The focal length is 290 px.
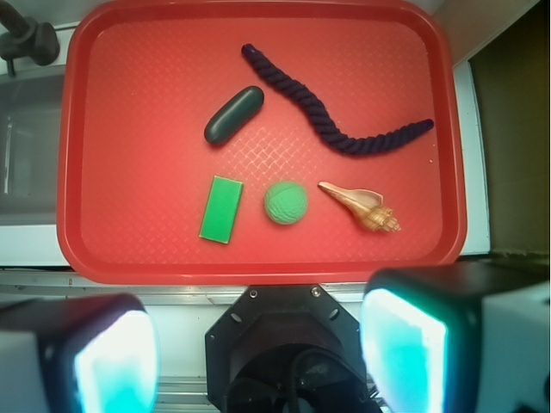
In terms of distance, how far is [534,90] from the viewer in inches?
9.17

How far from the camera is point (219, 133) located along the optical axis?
0.896 ft

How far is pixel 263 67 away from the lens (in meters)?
0.285

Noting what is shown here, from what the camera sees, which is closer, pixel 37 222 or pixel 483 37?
pixel 483 37

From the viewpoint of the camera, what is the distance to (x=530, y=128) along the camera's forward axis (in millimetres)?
244

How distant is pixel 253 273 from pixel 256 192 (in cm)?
8.1

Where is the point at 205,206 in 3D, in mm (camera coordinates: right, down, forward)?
(-58, -5, 290)

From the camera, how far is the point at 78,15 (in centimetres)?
29.6

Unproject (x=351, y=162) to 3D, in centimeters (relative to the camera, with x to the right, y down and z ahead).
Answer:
(9.3, -5.0, 29.3)

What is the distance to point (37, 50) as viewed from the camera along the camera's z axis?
0.287m

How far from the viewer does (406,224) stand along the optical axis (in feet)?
0.957

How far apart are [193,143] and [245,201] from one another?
0.082m

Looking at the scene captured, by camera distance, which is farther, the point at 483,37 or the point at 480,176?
the point at 480,176

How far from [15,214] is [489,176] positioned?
20.96 inches

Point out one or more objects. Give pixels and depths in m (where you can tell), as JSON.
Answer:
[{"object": "green knitted ball", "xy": [285, 203], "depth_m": 0.254}, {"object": "small tan-and-cream spiral conch shell", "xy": [362, 207], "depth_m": 0.271}, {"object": "dark navy twisted rope", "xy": [320, 117]}, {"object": "green rectangular block", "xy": [221, 209], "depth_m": 0.277}]

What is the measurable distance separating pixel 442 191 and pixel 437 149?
45mm

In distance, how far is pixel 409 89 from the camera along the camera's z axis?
0.297 metres
